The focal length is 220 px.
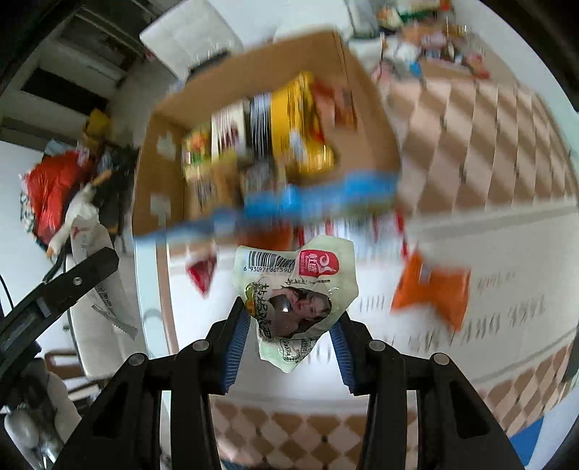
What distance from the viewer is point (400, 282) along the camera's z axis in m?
0.26

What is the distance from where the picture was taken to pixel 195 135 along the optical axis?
35.6 centimetres

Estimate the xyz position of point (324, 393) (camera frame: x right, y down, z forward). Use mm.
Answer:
(55, 221, 279)

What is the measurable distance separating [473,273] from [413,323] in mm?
111

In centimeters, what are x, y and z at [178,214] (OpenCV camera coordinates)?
(-18.3, -5.2, 34.0)

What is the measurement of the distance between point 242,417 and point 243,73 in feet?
1.99

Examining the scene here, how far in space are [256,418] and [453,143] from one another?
22.17 inches

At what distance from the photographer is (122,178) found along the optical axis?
1.41 metres

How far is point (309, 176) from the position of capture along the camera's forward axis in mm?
305

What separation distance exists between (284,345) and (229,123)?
353 mm

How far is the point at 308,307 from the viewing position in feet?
0.30

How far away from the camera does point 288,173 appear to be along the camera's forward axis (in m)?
0.29

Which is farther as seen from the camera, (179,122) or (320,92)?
(179,122)

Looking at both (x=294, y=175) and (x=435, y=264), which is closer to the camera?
(x=435, y=264)

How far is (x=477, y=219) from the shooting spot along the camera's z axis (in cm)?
22.7

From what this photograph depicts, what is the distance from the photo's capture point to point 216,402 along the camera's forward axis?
0.34 m

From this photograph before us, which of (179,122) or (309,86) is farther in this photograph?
(179,122)
